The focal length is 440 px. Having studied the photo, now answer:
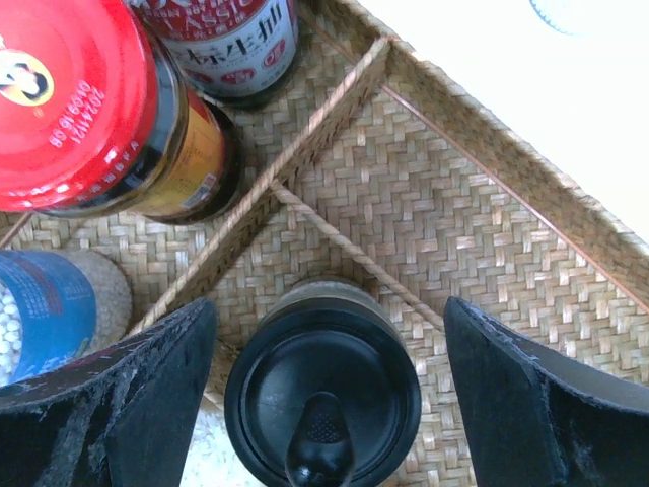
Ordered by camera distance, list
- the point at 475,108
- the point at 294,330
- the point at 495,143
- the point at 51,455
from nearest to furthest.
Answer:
the point at 51,455
the point at 294,330
the point at 475,108
the point at 495,143

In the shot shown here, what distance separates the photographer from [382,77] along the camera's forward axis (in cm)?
23.4

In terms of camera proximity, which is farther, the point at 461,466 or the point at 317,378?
the point at 461,466

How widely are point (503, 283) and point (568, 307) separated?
40mm

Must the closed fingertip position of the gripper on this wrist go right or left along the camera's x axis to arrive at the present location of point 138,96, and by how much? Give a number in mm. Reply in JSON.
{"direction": "left", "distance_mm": 48}

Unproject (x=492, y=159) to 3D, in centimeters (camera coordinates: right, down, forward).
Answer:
(8.9, -4.4, 22.9)

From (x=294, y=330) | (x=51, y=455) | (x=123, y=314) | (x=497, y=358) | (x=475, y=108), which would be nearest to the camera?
(x=51, y=455)

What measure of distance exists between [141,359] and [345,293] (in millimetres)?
74

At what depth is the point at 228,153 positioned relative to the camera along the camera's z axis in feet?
0.672

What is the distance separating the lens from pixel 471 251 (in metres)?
0.244

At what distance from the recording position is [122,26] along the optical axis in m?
0.109

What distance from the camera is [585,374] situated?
0.269 feet

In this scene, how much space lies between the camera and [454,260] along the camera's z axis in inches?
9.62

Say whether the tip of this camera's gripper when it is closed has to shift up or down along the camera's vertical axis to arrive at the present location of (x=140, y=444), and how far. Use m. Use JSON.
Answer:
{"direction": "down", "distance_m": 0.020}

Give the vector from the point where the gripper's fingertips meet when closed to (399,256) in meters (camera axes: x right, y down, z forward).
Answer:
(0.040, -0.014, 0.096)

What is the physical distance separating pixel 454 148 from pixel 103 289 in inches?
7.77

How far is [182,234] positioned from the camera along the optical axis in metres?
0.248

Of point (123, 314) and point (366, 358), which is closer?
point (366, 358)

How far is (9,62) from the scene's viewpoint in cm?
10.8

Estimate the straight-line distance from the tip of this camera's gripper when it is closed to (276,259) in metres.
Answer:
0.102

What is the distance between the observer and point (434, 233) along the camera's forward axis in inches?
9.62

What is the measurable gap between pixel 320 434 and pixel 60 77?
10.4 cm

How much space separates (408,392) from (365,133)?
0.160 meters

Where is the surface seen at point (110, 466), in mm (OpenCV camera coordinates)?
(-39, 40, 80)

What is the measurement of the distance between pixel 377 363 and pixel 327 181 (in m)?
0.143

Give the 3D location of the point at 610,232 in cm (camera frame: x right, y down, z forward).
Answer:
(12.9, -0.5, 19.1)

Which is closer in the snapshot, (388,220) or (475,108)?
(475,108)
